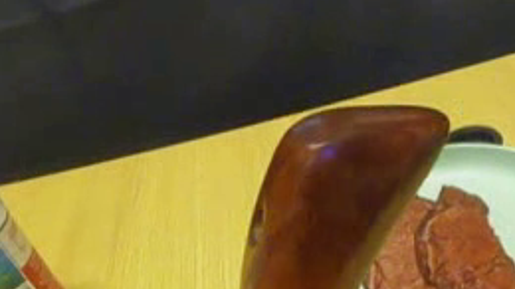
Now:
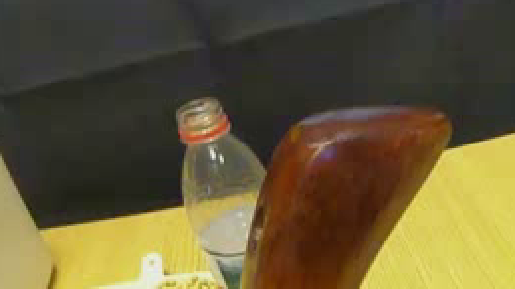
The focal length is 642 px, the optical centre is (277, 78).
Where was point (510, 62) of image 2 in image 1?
[361, 19]
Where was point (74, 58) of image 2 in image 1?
out of view
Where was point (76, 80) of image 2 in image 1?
out of view
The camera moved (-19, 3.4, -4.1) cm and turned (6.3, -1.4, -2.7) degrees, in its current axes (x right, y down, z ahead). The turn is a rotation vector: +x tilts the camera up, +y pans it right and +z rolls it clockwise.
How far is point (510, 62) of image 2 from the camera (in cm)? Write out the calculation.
In image 1: (361, 19)
Lens distortion: too large to triangulate
Depth by eye ~ 82.5 cm
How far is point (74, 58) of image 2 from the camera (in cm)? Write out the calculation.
In image 1: out of view, so can't triangulate
Depth by eye ~ 82.1 cm
